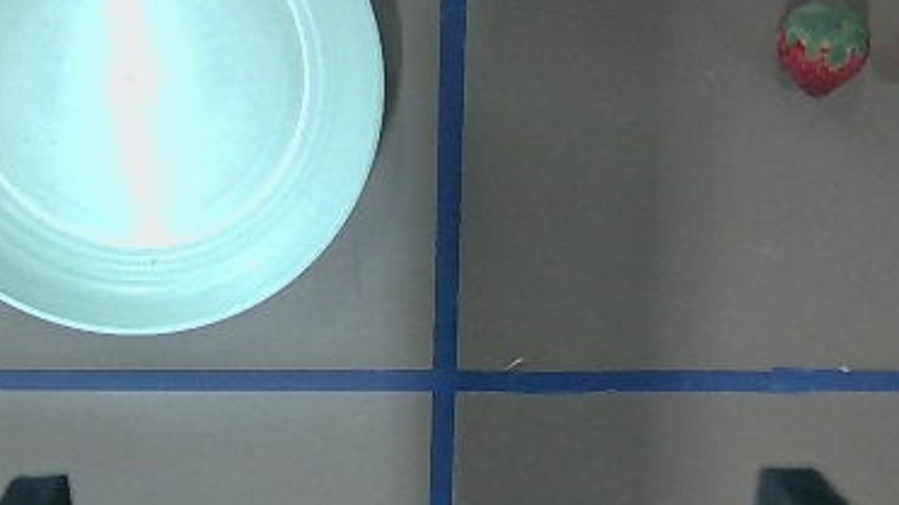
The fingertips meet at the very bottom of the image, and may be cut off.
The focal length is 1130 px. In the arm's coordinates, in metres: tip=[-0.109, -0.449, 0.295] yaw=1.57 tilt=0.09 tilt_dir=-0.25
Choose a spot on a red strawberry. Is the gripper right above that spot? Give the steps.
Red strawberry: at (825, 39)
Going straight down, the gripper lands at: (394, 97)
Offset right in the image ≈ 0.153 m
Offset up in the image ≈ 0.023 m
Image right, in the arm's axes = (cos(yaw), sin(yaw)) = (cos(1.57), sin(1.57)) = (0.001, 1.000)
Image up, in the arm's axes = (-sin(yaw), cos(yaw)) = (-1.000, 0.001)
Move = offset right · image right + offset up · image up = 0.153 · (0.001, 1.000) + 0.023 · (-1.000, 0.001) = (-0.023, 0.153) m
Target = tip + move = (-0.109, -0.449) + (-0.023, 0.153) = (-0.132, -0.296) m
Distance to move = √((-0.023)² + 0.153²) = 0.155 m
Lined up (within 0.02 m)? 0.155 ≥ 0.02, so no
